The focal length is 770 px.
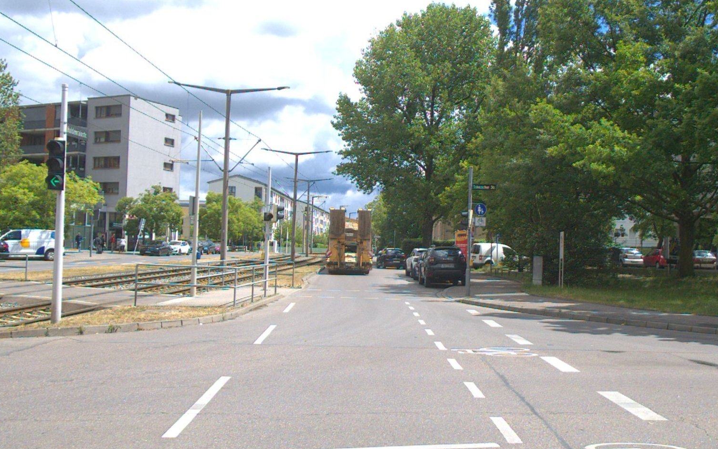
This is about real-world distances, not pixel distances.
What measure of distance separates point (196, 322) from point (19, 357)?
4491 millimetres

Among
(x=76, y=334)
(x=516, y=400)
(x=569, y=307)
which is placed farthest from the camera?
(x=569, y=307)

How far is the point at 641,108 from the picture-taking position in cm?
2995

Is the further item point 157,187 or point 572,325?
point 157,187

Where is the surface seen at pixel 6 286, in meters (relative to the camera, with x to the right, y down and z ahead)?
(-11.43, 1.92, 25.54)

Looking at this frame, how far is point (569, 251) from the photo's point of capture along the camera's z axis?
28.7m

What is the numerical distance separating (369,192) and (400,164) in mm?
6485

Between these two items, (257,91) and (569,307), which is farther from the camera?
(257,91)

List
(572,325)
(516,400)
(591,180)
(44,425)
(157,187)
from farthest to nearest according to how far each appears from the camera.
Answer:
1. (157,187)
2. (591,180)
3. (572,325)
4. (516,400)
5. (44,425)

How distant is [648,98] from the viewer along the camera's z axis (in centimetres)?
2453

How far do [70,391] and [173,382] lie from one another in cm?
110

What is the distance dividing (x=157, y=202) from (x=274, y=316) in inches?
2466

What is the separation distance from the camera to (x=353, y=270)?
42.6 m

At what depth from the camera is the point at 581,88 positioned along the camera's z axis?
1053 inches

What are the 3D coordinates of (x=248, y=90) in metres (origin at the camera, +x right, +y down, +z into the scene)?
(-6.06, -7.06, 43.00)

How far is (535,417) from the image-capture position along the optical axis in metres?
7.17

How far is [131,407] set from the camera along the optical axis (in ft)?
24.2

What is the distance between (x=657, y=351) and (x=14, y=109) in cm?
7607

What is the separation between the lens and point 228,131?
43.1 metres

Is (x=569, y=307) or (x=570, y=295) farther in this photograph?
(x=570, y=295)

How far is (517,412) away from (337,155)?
60.8 meters

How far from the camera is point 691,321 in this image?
653 inches

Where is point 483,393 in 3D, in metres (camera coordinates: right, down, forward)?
(1.36, 1.77, 8.37)
